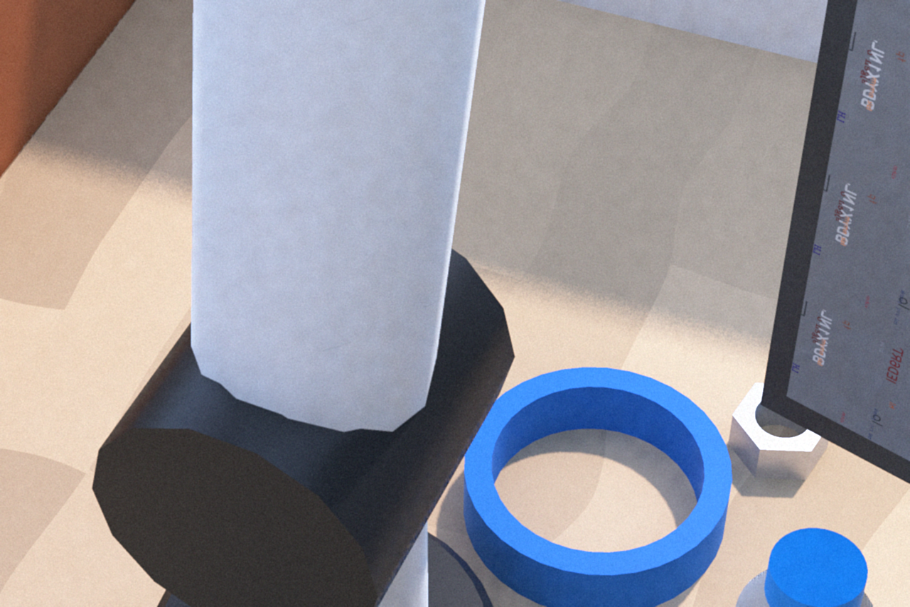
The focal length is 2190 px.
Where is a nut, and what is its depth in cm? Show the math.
Position in the image: (769, 448)
Opposite edges: (736, 410), (808, 474)
Span in the image = sqrt((808 - 736)**2 + (474 - 410)**2) = 96 px
True span ~ 3.5 cm
Distance = focal length * true span / span in the image = 2190 * 3.5 / 96 = 79.8 cm
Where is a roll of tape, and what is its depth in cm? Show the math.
Position in the image: (608, 410)
Opposite edges: (463, 486), (730, 486)
Span in the image = 730 - 463 = 267 px
True span ~ 9.4 cm
Distance = focal length * true span / span in the image = 2190 * 9.4 / 267 = 77.1 cm
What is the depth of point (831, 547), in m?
0.672
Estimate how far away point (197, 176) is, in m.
0.549
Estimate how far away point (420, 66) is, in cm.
49.5
